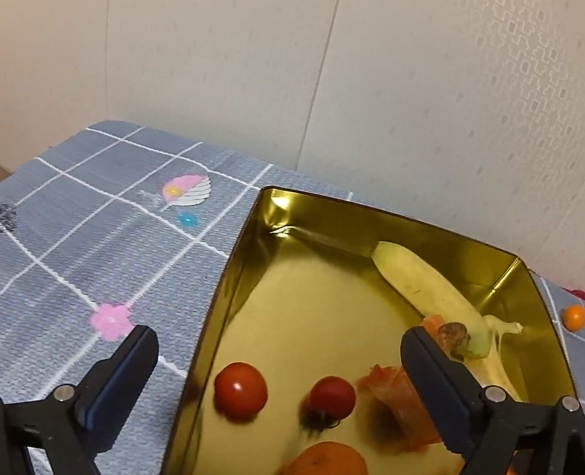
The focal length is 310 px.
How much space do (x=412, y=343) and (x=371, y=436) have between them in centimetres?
10.2

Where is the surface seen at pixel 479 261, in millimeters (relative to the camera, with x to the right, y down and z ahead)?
(187, 24, 266)

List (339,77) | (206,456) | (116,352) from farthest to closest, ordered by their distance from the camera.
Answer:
(339,77)
(206,456)
(116,352)

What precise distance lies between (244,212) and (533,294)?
299 millimetres

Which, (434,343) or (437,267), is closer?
(434,343)

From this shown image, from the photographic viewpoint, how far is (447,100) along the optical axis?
302 mm

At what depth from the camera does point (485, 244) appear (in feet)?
0.832

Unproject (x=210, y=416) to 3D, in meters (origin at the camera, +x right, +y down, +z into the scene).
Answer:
(-0.046, 0.103, 0.151)

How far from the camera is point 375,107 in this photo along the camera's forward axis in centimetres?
34.0

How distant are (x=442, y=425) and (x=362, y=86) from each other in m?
0.353

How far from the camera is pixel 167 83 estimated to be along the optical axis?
400 mm

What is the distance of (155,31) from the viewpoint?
351 mm

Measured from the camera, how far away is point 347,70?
0.324 metres

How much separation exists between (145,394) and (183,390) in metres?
0.061

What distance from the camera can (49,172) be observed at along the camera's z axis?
279 mm

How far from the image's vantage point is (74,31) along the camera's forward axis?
373 millimetres

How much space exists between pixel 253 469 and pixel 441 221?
377 mm

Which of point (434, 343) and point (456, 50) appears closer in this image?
point (434, 343)

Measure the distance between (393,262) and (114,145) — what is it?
0.365 m

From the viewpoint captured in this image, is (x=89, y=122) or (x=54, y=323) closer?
(x=54, y=323)

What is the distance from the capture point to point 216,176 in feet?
1.088

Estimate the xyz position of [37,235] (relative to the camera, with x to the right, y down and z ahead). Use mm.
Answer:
(-235, -3, 211)

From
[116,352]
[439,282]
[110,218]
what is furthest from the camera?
[110,218]
